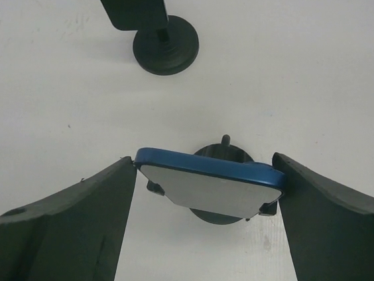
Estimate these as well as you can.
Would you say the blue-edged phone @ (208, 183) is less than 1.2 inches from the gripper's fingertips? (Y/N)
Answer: Y
